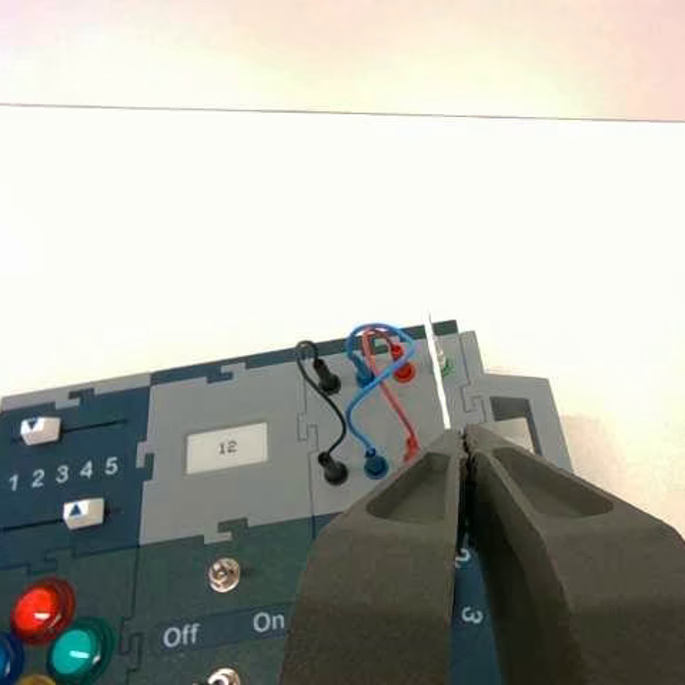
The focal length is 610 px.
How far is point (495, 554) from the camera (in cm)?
11.3
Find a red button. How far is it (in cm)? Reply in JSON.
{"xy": [43, 612], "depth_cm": 31.5}
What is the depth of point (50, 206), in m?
0.579
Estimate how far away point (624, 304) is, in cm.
48.4
